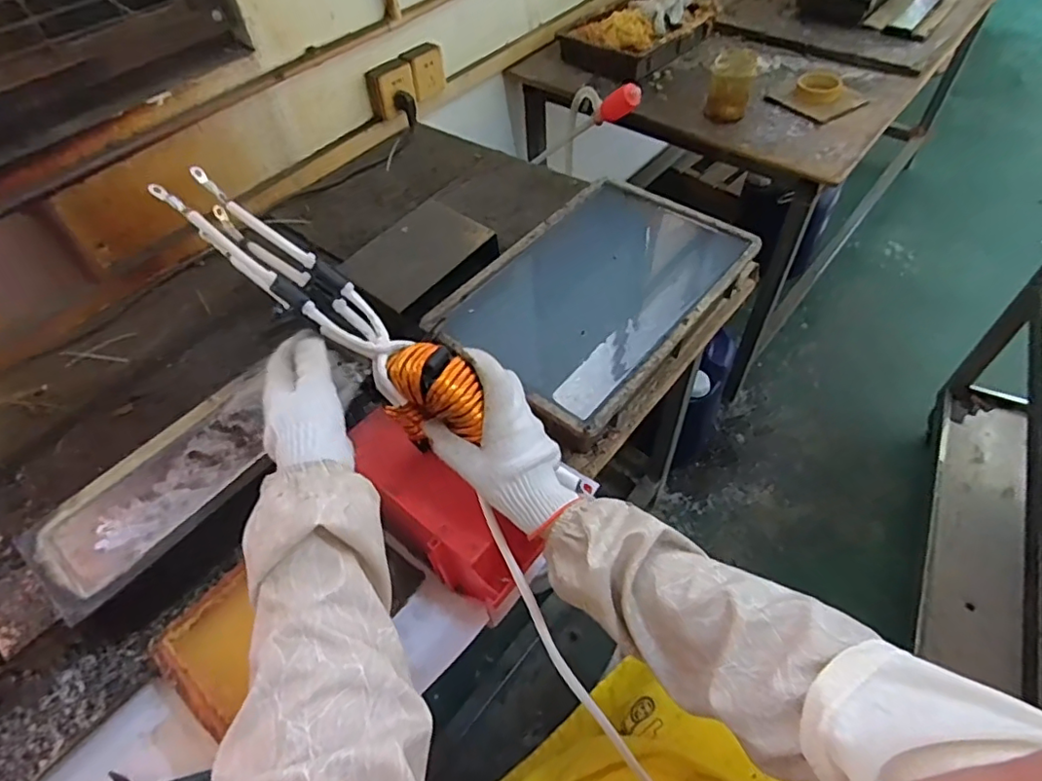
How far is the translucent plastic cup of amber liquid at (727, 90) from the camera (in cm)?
119.2
